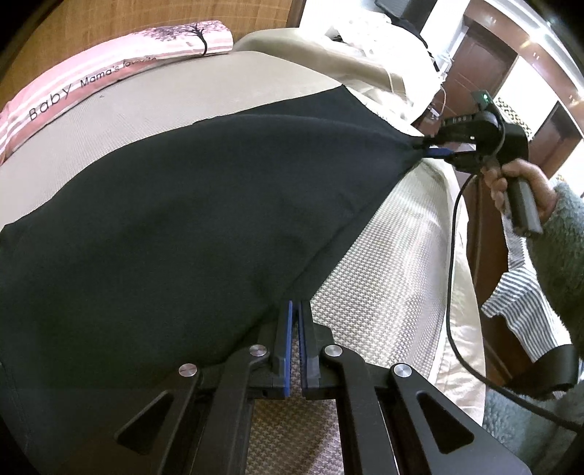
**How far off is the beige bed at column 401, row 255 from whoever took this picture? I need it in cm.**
It's 17.7 cm away.

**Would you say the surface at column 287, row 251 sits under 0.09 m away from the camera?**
no

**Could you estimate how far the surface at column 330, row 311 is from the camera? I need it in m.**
About 0.138 m from the camera.

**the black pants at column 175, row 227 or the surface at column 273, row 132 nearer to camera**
The black pants at column 175, row 227 is closer to the camera.

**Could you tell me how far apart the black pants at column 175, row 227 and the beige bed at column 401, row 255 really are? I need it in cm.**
The distance is about 17.8 cm.

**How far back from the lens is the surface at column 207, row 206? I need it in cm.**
Looks like 14.8 cm.

